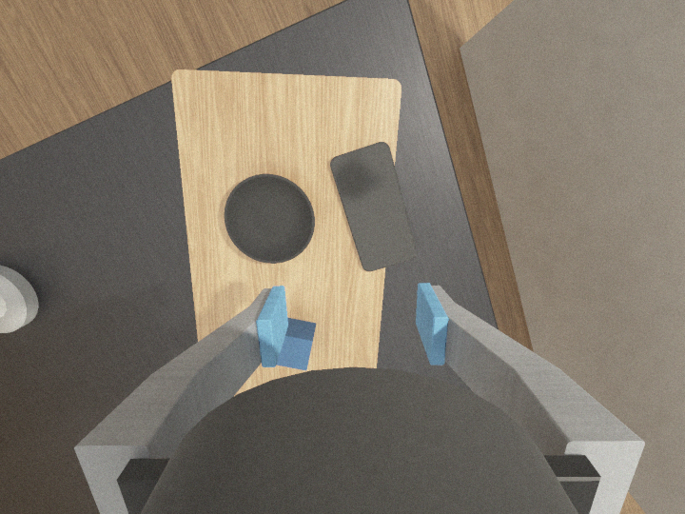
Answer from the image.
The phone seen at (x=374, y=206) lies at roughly 39.6 centimetres from the camera.
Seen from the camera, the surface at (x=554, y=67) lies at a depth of 63.8 centimetres.
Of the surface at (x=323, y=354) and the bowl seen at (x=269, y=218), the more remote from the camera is the surface at (x=323, y=354).
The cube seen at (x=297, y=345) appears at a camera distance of 41.6 centimetres.
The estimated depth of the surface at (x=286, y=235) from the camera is 41.4 centimetres.
